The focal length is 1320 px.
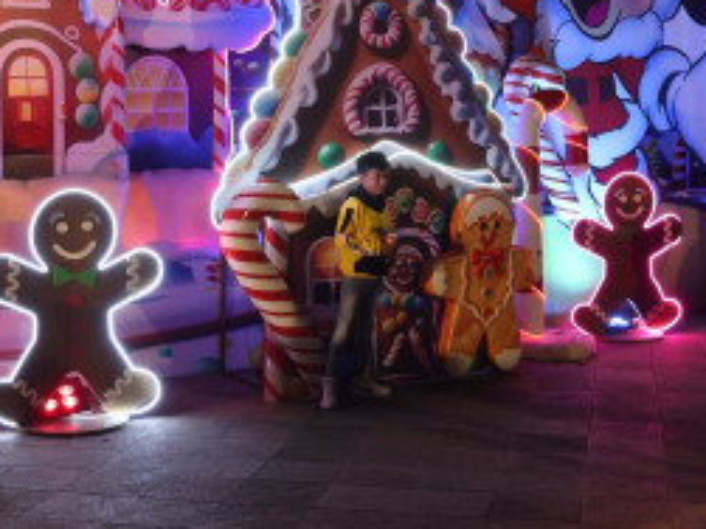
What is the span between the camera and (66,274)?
809cm

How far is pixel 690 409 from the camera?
848cm

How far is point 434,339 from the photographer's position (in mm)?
9246

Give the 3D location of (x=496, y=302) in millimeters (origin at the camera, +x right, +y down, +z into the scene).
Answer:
(1025, 265, 9422)

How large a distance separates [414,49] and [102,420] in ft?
11.3

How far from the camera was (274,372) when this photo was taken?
28.6 ft

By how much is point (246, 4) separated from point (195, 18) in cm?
47

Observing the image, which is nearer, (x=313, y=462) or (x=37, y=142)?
(x=313, y=462)

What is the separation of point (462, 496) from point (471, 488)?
154 millimetres

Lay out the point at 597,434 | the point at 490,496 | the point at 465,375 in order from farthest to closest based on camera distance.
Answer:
1. the point at 465,375
2. the point at 597,434
3. the point at 490,496

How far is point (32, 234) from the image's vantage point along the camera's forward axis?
8.05 meters

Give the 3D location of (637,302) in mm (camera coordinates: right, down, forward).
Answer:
(2377, 311, 11023)

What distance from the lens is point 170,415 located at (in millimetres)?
8409

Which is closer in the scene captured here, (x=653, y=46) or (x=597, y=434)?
(x=597, y=434)

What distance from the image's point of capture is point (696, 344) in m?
10.8

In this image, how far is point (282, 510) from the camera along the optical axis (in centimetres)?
638

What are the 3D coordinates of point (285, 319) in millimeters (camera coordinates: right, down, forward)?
(-436, 349, 8609)

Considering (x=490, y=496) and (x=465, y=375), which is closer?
(x=490, y=496)

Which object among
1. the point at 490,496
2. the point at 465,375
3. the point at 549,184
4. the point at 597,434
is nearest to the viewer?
the point at 490,496

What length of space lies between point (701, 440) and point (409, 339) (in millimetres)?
2236

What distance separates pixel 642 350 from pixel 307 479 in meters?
4.52

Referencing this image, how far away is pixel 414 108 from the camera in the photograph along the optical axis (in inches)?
371

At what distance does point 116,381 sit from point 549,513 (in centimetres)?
307
